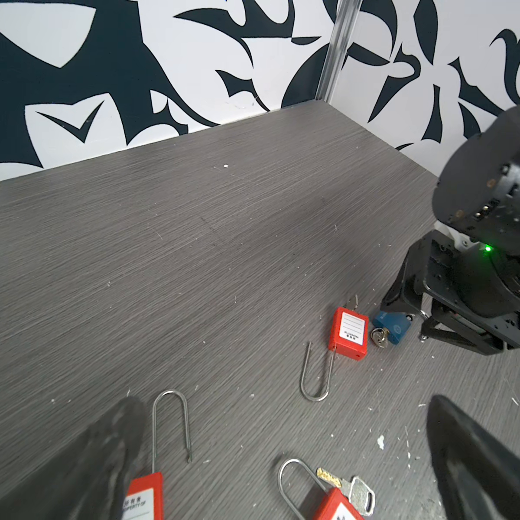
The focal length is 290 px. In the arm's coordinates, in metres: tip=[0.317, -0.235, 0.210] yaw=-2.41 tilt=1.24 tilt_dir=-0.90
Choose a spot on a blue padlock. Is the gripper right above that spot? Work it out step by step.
Blue padlock: pixel (396, 322)
Where the gripper would land: (232, 496)
Offset right in the picture ≈ 0.183 m
Offset up in the picture ≈ 0.159 m
Picture right, in the arm's axes = (cos(yaw), sin(yaw)) = (cos(-2.41), sin(-2.41)) = (-0.744, -0.668)
Picture up, in the arm's axes = (-sin(yaw), cos(yaw)) = (0.668, -0.744)
Move = offset right × picture right + offset up × picture up = 0.183 × (-0.744, -0.668) + 0.159 × (0.668, -0.744) = (-0.030, -0.241) m
Goal = tip + move = (0.317, -0.235) + (-0.030, -0.241) = (0.287, -0.476) m
Length of the move = √((-0.030)² + (-0.241)²) = 0.243 m
Lined up (within 0.02 m)? 0.243 ≥ 0.02, so no
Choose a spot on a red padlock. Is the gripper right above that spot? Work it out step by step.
Red padlock: pixel (144, 495)
Where the gripper would land: (232, 496)
Offset right in the picture ≈ -0.064 m
Offset up in the picture ≈ -0.002 m
Picture right, in the arm's axes = (cos(yaw), sin(yaw)) = (cos(-2.41), sin(-2.41)) = (-0.744, -0.668)
Picture up, in the arm's axes = (-sin(yaw), cos(yaw)) = (0.668, -0.744)
Move = offset right × picture right + offset up × picture up = -0.064 × (-0.744, -0.668) + (-0.002) × (0.668, -0.744) = (0.046, 0.044) m
Goal = tip + move = (0.317, -0.235) + (0.046, 0.044) = (0.363, -0.191) m
Length of the move = √(0.046² + 0.044²) = 0.064 m
Lined up (within 0.02 m)? 0.064 ≥ 0.02, so no
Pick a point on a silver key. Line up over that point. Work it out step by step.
Silver key: pixel (355, 490)
Where the gripper would land: (232, 496)
Offset right in the picture ≈ 0.107 m
Offset up in the picture ≈ 0.005 m
Picture right, in the arm's axes = (cos(yaw), sin(yaw)) = (cos(-2.41), sin(-2.41)) = (-0.744, -0.668)
Picture up, in the arm's axes = (-sin(yaw), cos(yaw)) = (0.668, -0.744)
Move = offset right × picture right + offset up × picture up = 0.107 × (-0.744, -0.668) + 0.005 × (0.668, -0.744) = (-0.076, -0.075) m
Goal = tip + move = (0.317, -0.235) + (-0.076, -0.075) = (0.241, -0.310) m
Length of the move = √((-0.076)² + (-0.075)²) = 0.107 m
Lined up before moving (within 0.02 m)? 0.107 ≥ 0.02, so no
